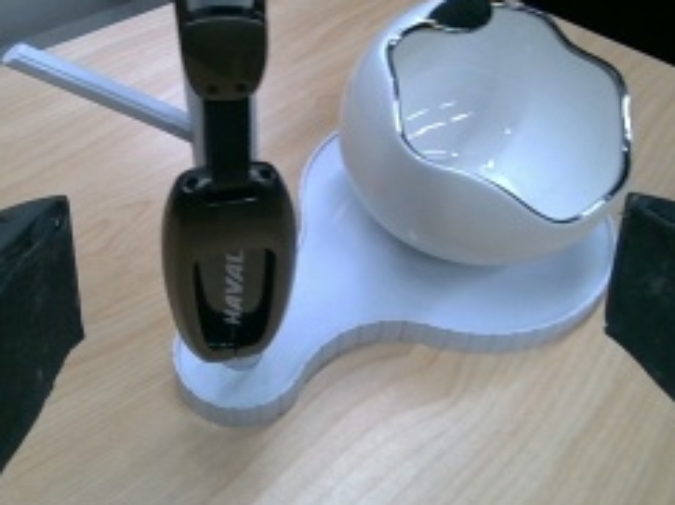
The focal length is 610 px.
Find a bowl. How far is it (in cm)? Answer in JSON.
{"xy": [483, 132], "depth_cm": 33.2}
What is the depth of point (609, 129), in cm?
28.6
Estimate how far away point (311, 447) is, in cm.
24.5
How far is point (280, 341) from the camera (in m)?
0.27
